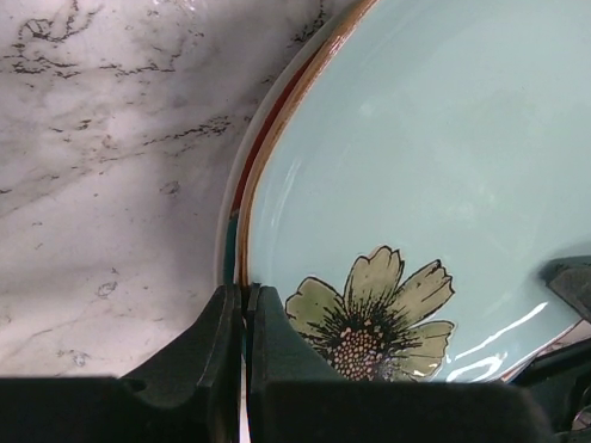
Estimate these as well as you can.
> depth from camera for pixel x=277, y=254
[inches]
Approximately 6.3 inches.
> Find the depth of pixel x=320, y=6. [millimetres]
170 millimetres.
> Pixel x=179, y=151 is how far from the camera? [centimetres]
Its depth is about 16.4 centimetres.
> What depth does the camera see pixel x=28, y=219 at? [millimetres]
Depth: 148 millimetres.
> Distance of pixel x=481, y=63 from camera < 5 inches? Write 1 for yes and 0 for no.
0
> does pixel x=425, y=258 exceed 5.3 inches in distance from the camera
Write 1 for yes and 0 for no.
1
